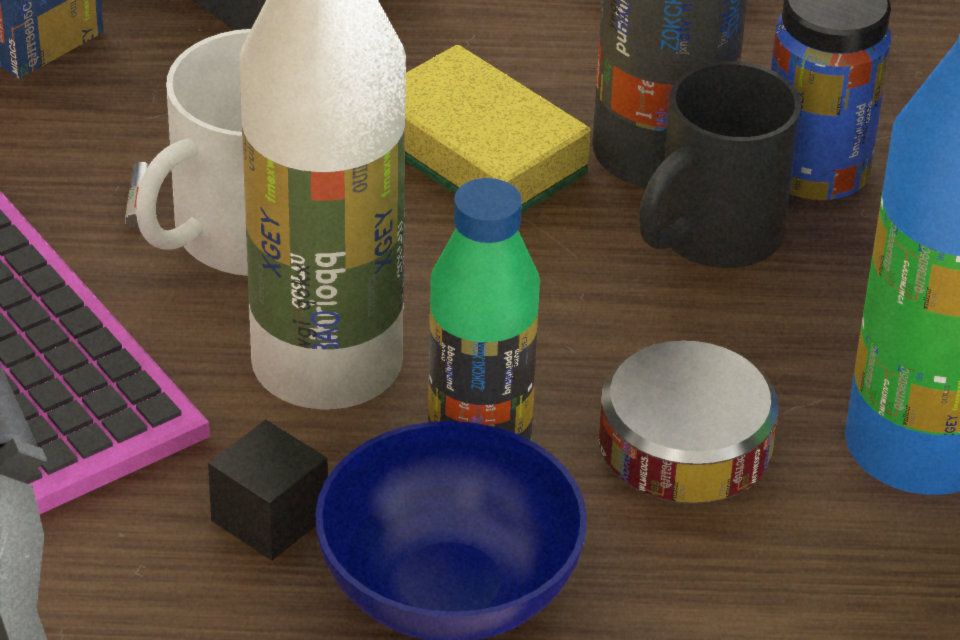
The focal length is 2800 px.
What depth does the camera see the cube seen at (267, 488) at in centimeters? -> 128 cm
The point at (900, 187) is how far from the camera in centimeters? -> 125 cm
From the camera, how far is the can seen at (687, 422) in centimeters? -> 133 cm
